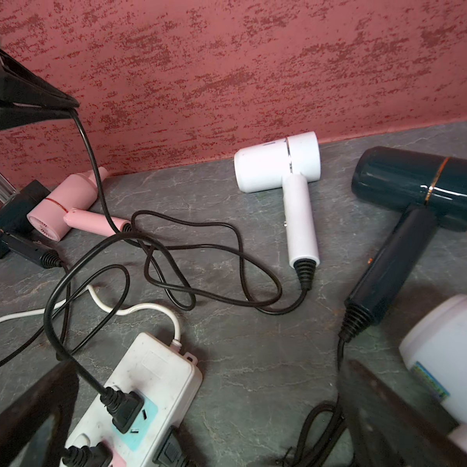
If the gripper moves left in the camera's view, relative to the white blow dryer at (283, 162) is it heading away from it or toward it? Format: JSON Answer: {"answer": "away from it"}
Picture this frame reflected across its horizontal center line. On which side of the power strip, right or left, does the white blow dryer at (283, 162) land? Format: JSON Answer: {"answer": "right"}
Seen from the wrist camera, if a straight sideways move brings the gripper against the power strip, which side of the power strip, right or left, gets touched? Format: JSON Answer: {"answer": "right"}
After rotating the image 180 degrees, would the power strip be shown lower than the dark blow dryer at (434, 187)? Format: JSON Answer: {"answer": "no"}
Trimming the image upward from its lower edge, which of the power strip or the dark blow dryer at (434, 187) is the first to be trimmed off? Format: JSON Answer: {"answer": "the power strip"}
